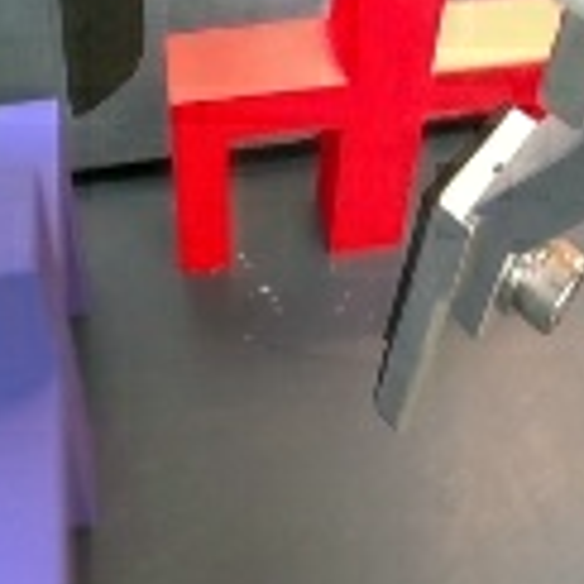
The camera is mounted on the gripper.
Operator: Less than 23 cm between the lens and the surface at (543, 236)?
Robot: Yes
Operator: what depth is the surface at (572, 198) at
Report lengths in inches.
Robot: 4.1 in
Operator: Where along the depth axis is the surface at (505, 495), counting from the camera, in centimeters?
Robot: 27.1 cm
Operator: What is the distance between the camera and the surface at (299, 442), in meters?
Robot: 0.276 m
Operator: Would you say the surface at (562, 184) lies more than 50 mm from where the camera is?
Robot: Yes
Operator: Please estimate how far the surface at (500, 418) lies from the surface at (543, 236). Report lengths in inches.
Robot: 7.4 in
